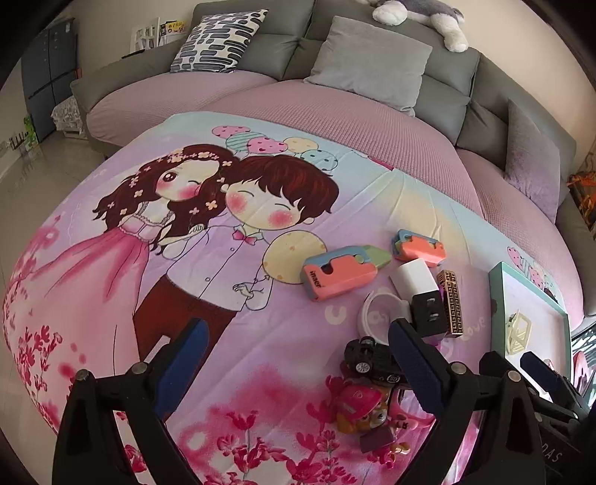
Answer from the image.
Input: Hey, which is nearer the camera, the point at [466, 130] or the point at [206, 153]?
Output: The point at [206, 153].
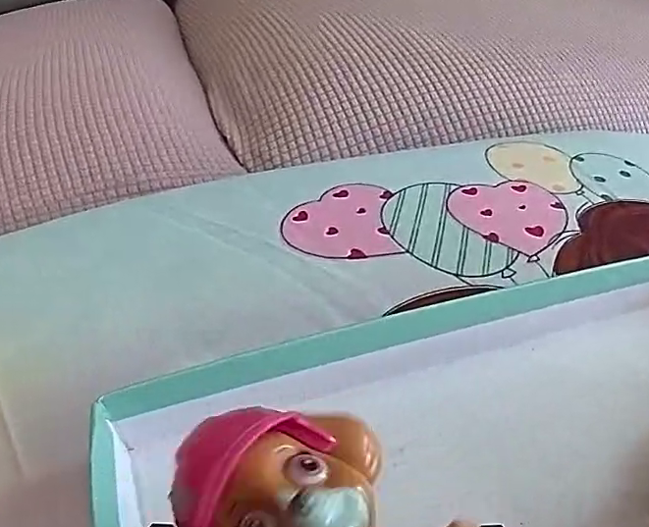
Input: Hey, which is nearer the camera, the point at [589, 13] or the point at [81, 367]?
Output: The point at [81, 367].
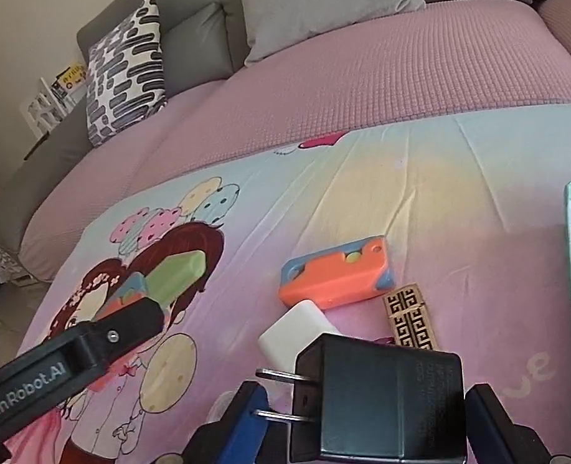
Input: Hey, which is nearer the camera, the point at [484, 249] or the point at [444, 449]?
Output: The point at [444, 449].
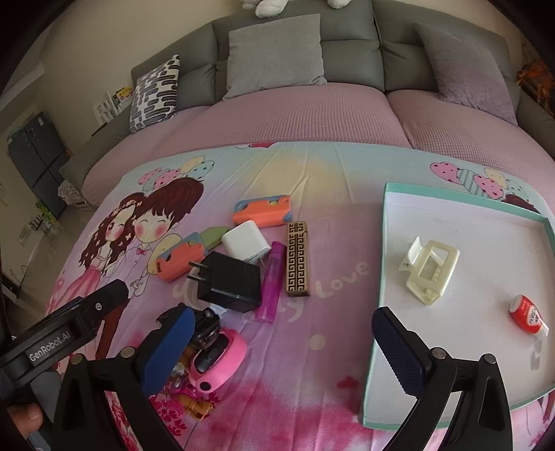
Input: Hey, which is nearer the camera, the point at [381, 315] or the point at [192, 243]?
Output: The point at [381, 315].
